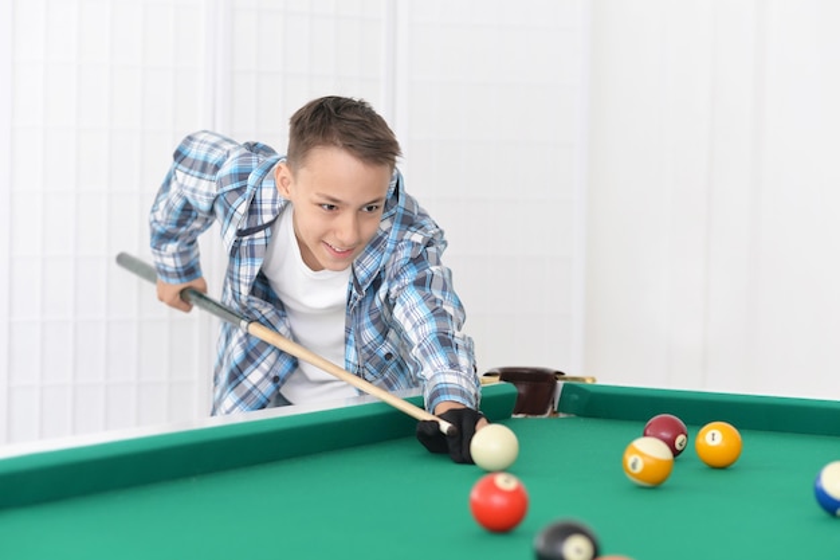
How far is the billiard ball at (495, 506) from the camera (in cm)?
153.2
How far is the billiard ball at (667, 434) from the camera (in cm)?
213.9
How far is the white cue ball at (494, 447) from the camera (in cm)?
197.4
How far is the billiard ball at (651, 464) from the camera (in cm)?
185.0
